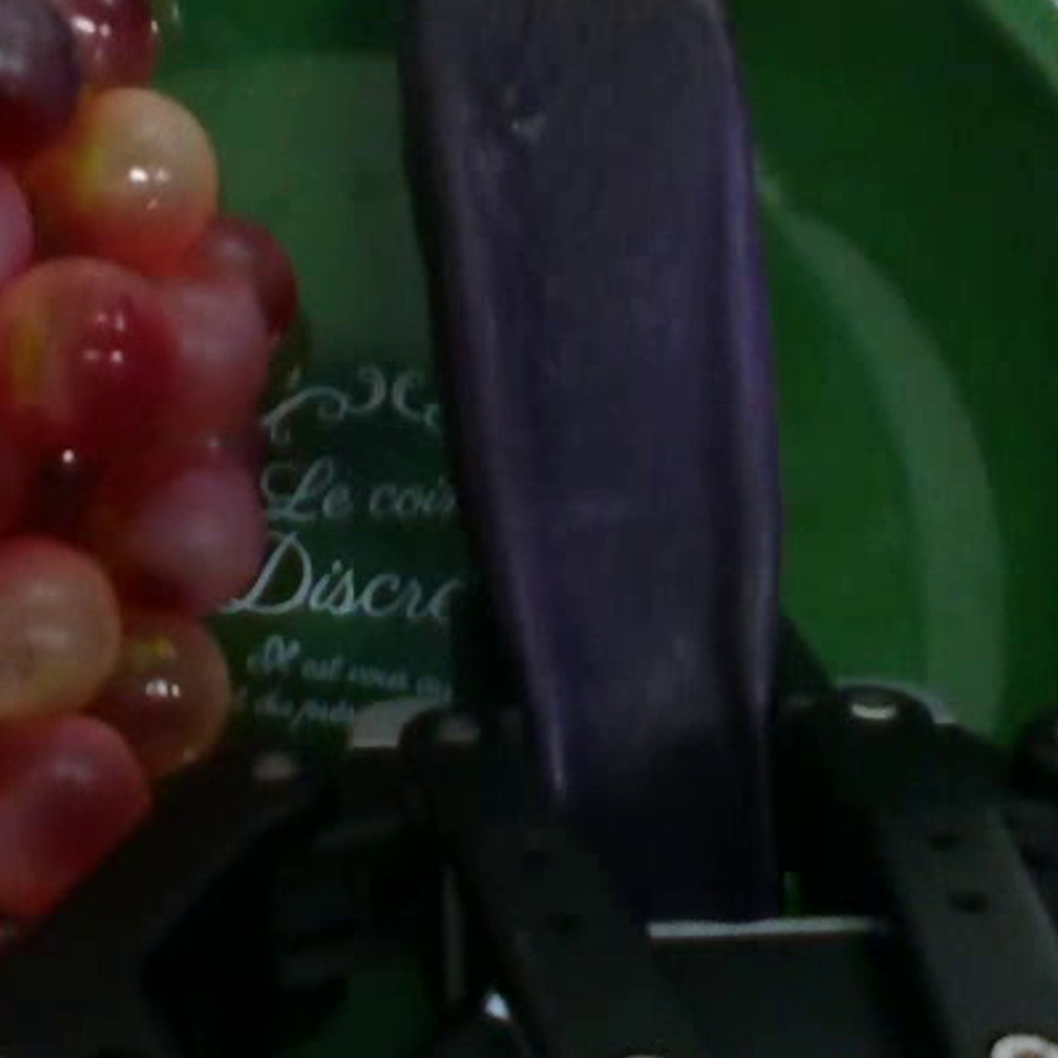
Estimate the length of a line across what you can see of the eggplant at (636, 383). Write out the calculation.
Actual size ~ 3.4 cm
Endpoints: (446, 401), (769, 371)
Size in pixels = sqrt((769 - 446)**2 + (401 - 371)**2) = 324 px
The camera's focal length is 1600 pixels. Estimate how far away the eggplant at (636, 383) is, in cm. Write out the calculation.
Depth = focal length * actual size / size in pixels = 1600 * 3.4 / 324 = 16.8 cm
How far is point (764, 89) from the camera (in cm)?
20.7
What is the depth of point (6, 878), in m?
0.167
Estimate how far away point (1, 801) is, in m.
0.166
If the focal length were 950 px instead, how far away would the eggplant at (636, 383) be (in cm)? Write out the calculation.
Depth = focal length * actual size / size in pixels = 950 * 3.4 / 324 = 10.0 cm
